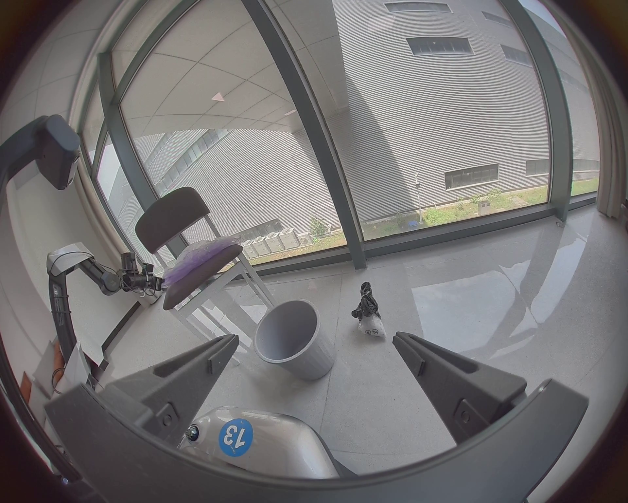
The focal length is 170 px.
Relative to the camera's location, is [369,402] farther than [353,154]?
No

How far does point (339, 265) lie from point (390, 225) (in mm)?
372

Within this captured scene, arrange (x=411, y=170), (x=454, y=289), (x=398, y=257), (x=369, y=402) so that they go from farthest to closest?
(x=398, y=257), (x=411, y=170), (x=454, y=289), (x=369, y=402)

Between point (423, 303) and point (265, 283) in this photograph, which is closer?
point (423, 303)

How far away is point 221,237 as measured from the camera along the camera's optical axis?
67.6cm

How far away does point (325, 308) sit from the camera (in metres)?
0.781

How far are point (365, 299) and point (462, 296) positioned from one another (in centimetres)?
40.9

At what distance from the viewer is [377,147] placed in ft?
2.199

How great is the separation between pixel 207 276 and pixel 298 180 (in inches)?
24.85

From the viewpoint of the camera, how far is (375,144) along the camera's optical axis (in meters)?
0.663

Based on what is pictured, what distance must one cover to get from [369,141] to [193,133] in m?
1.049

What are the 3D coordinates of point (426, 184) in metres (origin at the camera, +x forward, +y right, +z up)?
(0.703, 0.561, 0.331)

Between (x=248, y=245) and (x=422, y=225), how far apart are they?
113.8cm

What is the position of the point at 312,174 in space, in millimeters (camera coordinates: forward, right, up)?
(817, -3, 398)

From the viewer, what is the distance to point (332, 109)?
61.2 cm

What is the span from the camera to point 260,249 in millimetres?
1189

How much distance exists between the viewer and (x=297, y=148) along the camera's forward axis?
757mm

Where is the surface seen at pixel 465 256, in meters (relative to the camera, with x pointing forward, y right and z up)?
(0.640, 0.733, -0.022)

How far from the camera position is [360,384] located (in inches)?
17.95

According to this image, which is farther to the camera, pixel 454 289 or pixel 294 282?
pixel 294 282

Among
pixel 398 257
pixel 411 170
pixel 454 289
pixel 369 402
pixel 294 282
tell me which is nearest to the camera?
pixel 369 402

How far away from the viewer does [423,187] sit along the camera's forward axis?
714 mm

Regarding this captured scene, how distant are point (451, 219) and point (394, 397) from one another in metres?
0.891
